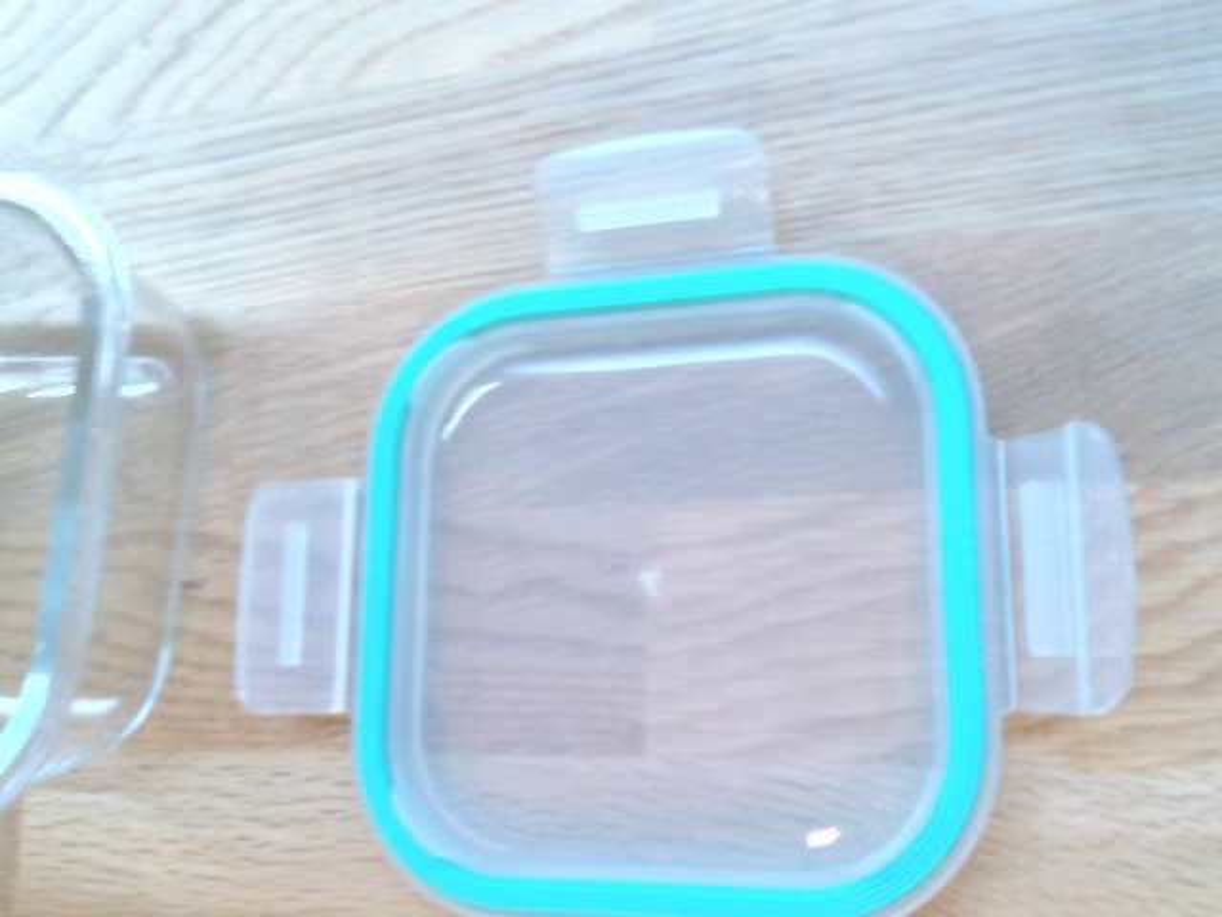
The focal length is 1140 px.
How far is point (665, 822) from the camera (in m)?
0.226
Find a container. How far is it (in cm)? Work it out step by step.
Position in the image: (711, 577)
Edges: (410, 351), (973, 843)
Span in pixels = sqrt((973 - 410)^2 + (843 - 351)^2) = 748 px
True span ≈ 15.0 cm
Distance = focal length * true span / span in pixels = 1140 * 15.0 / 748 = 22.9 cm
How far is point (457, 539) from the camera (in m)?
0.248
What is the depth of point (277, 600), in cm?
25.0
